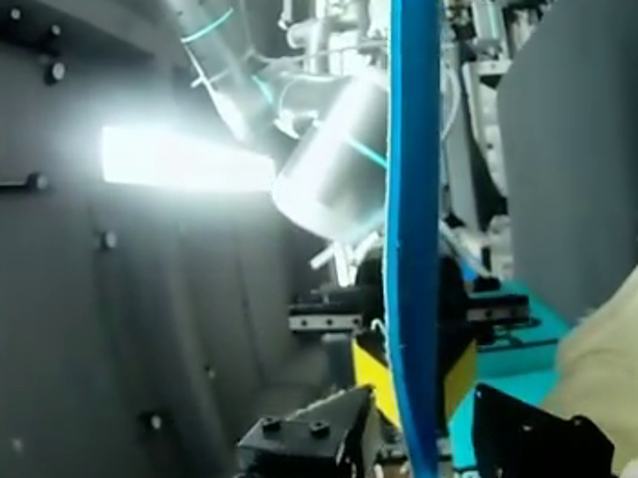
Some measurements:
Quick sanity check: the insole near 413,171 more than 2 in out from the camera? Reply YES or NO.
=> YES
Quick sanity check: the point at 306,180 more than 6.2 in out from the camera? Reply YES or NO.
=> YES
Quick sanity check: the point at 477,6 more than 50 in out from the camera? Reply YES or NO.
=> YES
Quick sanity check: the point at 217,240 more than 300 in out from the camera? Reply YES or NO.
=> NO
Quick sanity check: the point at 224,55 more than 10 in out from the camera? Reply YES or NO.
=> YES
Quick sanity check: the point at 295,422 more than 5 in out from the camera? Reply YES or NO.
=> NO
